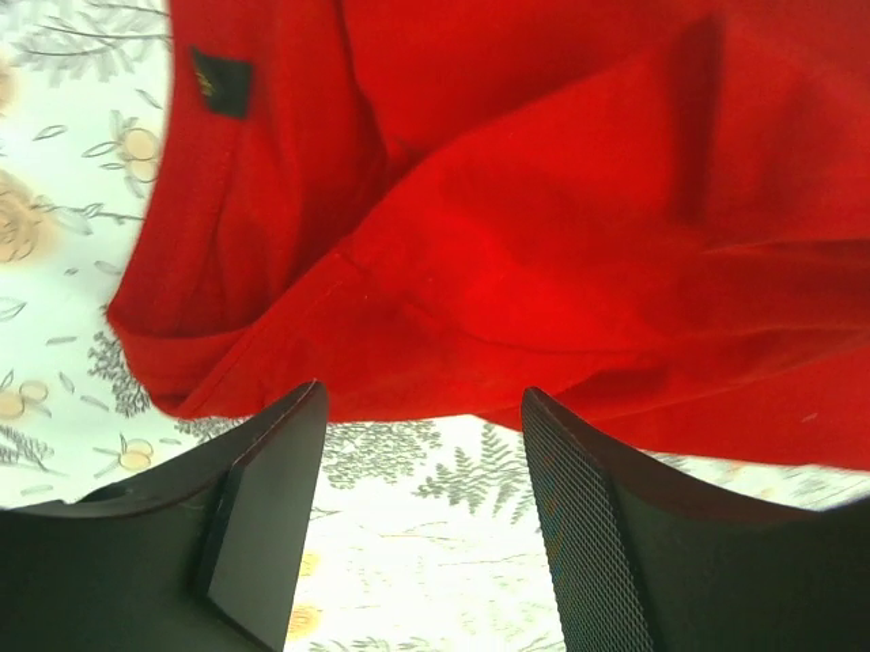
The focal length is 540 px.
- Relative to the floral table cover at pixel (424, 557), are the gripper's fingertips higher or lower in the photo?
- The gripper's fingertips are higher in the photo.
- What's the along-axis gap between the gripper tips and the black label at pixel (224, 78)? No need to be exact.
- Along the tool axis, the black label at pixel (224, 78) sits beyond the tool tip by 8 centimetres.
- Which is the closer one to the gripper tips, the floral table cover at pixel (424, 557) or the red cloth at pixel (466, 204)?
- Of the floral table cover at pixel (424, 557) and the red cloth at pixel (466, 204), the one closer to the gripper's fingertips is the red cloth.
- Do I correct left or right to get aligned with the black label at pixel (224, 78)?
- Relative to the end effector, the black label at pixel (224, 78) falls on the left.
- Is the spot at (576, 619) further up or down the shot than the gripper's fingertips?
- The spot at (576, 619) is further down in the shot.
